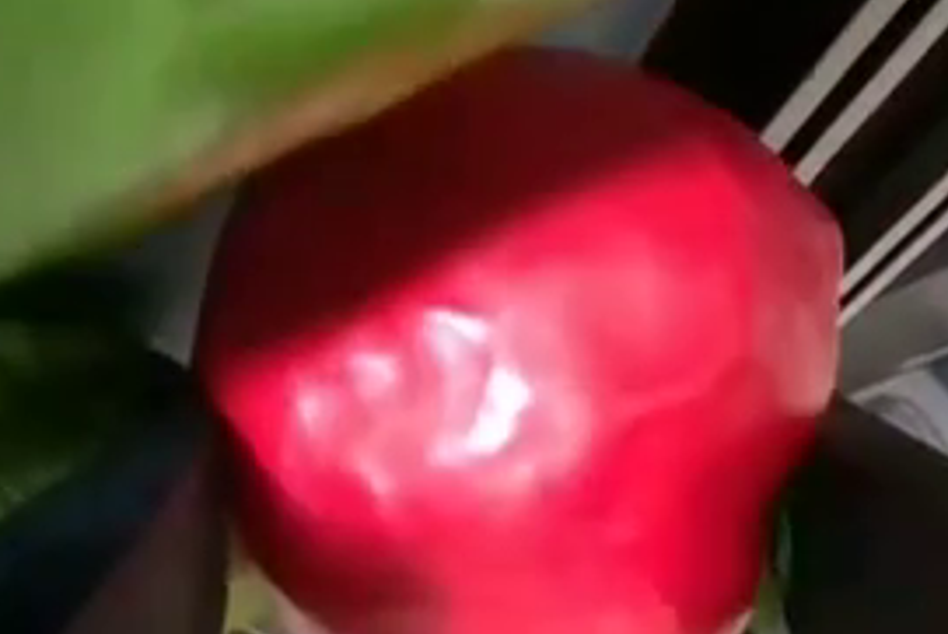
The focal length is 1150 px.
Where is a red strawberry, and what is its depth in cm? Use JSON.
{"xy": [529, 387], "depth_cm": 8.6}
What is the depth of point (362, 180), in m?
0.09
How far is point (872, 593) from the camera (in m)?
0.08
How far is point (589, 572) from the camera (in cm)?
8.9
